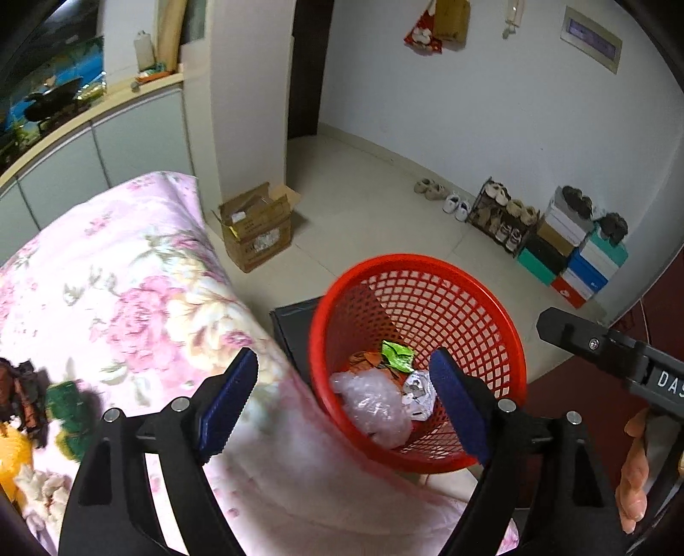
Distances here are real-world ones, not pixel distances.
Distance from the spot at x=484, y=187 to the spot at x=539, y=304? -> 29.2 in
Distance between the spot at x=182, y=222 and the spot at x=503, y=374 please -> 14.5 in
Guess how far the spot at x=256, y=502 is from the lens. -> 4.0 in
